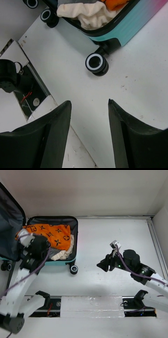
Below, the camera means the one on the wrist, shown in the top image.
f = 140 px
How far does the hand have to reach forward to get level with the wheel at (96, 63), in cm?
roughly 19.4 cm
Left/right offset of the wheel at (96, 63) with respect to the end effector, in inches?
0.5 in right
